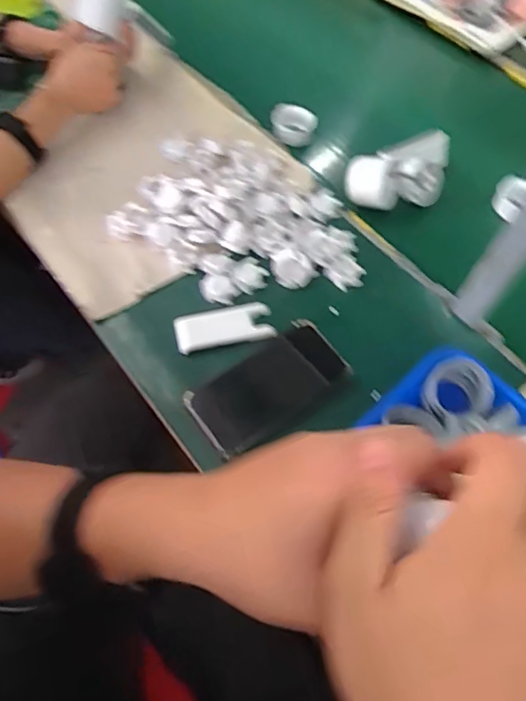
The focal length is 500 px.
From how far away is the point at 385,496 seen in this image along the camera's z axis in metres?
0.21

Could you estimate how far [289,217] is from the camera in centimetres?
62.7

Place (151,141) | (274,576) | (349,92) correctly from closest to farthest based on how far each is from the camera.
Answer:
(274,576) → (151,141) → (349,92)

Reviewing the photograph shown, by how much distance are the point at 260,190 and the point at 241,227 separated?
0.08 m

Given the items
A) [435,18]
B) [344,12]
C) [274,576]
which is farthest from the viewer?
[344,12]

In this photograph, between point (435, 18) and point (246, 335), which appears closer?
point (246, 335)

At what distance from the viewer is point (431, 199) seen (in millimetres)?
667

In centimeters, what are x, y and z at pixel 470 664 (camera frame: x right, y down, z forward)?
(7.5, 11.3, 17.9)

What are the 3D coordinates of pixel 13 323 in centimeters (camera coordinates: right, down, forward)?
(-42.8, -4.7, 85.8)

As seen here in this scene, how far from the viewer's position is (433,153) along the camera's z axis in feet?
2.29

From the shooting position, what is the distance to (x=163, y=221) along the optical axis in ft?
2.01

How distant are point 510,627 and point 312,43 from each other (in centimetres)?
164.5

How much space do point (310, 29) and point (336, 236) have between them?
1.13 meters

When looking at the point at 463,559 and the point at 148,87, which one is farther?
the point at 148,87

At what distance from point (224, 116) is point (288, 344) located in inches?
14.90

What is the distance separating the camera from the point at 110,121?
2.408 feet

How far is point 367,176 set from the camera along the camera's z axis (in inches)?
25.18

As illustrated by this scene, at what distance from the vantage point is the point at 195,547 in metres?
0.25

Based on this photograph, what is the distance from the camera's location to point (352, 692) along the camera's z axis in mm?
194

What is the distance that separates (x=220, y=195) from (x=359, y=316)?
22.3 cm

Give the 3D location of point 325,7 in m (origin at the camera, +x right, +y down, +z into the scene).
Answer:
(0.166, -0.916, 1.336)

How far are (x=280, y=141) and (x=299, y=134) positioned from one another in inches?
1.15
